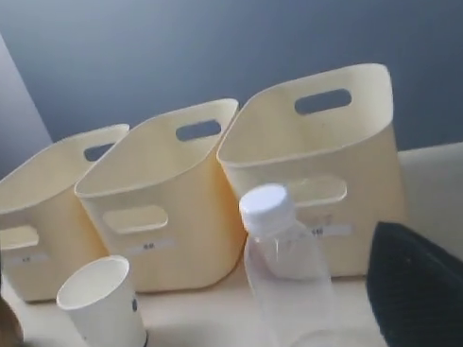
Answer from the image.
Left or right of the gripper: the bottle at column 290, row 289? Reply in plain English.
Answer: Right!
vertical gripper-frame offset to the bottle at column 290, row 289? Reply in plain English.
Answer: Jog 6.5 inches down.
